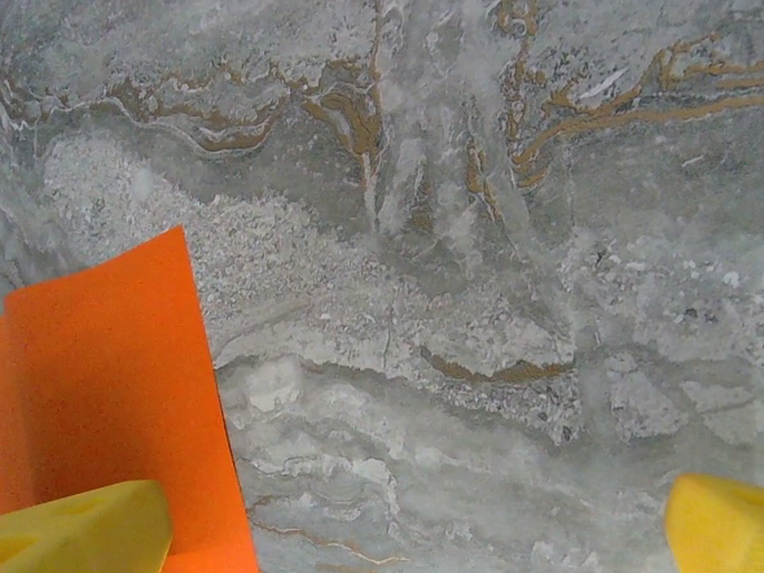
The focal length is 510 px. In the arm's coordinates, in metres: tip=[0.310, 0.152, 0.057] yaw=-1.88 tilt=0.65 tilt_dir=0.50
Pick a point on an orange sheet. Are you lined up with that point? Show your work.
Orange sheet: pixel (108, 398)
Going straight down, the gripper lands at: (495, 447)
Error right in the image ≈ -0.162 m
Error up in the image ≈ 0.002 m
Image right, in the arm's axes = (cos(yaw), sin(yaw)) = (cos(-1.88), sin(-1.88)) = (-0.304, -0.953)
Image up, in the arm's axes = (-sin(yaw), cos(yaw)) = (0.953, -0.304)
Move = error right × image right + error up × image up = -0.162 × (-0.304, -0.953) + 0.002 × (0.953, -0.304) = (0.051, 0.154) m
Target = tip + move = (0.310, 0.152) + (0.051, 0.154) = (0.361, 0.306) m
Distance to move = √(0.051² + 0.154²) = 0.162 m
Lined up (within 0.02 m)? 0.162 ≥ 0.02, so no
